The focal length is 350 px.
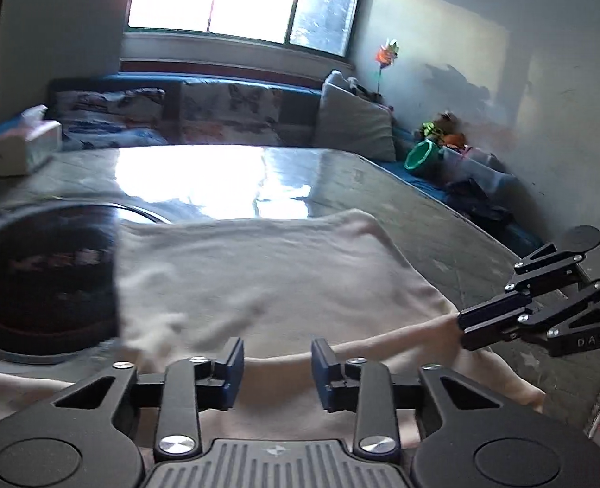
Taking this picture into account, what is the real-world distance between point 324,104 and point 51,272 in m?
2.17

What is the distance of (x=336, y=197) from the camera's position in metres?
0.50

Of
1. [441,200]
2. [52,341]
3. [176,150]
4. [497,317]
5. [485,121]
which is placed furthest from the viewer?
[485,121]

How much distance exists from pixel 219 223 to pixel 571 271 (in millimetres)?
325

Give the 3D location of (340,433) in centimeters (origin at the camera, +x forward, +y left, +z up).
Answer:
(16.3, -2.3, -10.0)

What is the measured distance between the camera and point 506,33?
65.01 inches

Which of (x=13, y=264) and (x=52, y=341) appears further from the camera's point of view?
(x=13, y=264)

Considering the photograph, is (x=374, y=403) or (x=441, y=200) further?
(x=441, y=200)

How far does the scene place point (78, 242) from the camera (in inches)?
11.06

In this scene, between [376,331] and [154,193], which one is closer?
[376,331]

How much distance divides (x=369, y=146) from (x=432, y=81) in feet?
2.58

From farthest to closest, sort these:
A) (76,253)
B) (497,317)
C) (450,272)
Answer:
(450,272)
(76,253)
(497,317)

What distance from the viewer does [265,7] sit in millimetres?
2427

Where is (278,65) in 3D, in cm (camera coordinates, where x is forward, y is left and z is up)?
(262.8, 15.9, 150.7)

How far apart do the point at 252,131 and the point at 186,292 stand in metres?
1.81

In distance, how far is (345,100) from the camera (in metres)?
2.17

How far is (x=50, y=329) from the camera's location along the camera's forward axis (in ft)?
0.62

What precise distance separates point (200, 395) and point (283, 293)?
0.574 ft

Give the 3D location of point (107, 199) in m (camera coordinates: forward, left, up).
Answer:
(0.363, 0.228, 0.056)

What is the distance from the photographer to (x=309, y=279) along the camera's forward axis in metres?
0.29

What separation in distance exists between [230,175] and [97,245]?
0.26m

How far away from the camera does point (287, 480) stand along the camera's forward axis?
4.7 centimetres

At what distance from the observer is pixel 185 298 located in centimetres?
24.1
